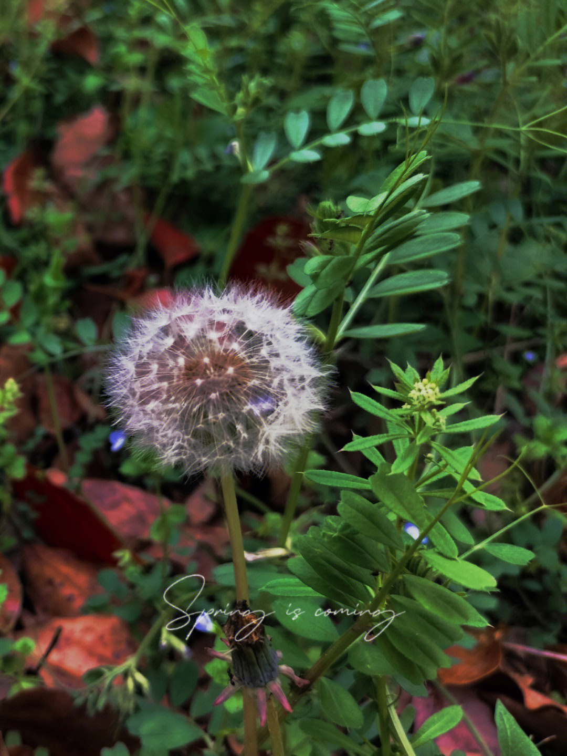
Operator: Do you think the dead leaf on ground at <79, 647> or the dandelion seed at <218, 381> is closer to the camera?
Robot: the dandelion seed
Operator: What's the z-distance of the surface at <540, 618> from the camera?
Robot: approximately 28.1 centimeters
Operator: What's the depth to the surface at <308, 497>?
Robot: approximately 30.9 centimeters
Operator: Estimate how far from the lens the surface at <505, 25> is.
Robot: approximately 28.8 centimeters
